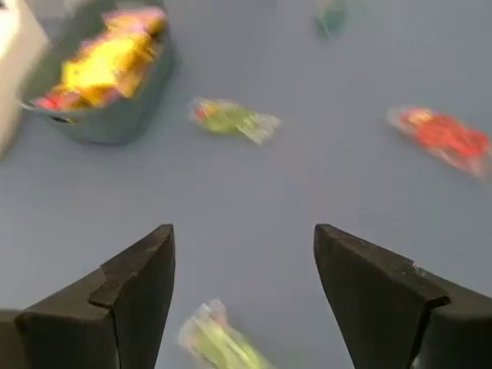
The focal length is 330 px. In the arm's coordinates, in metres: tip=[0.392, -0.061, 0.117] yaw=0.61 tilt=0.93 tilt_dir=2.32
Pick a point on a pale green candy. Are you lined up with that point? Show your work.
Pale green candy: pixel (216, 343)
Spot straight below the gripper: (267, 317)
Error right in the picture ≈ -0.031 m
Error up in the picture ≈ -0.015 m
Picture right, in the arm's axes = (cos(yaw), sin(yaw)) = (cos(0.61), sin(0.61)) = (0.820, 0.573)
Picture up, in the arm's axes = (-sin(yaw), cos(yaw)) = (-0.573, 0.820)
Move = error right × picture right + error up × picture up = -0.031 × (0.820, 0.573) + (-0.015) × (-0.573, 0.820) = (-0.017, -0.030) m
Goal = tip + move = (0.392, -0.061) + (-0.017, -0.030) = (0.375, -0.091) m
Length of the move = √((-0.017)² + (-0.030)²) = 0.034 m
Lined up (within 0.02 m)? 0.034 ≥ 0.02, so no
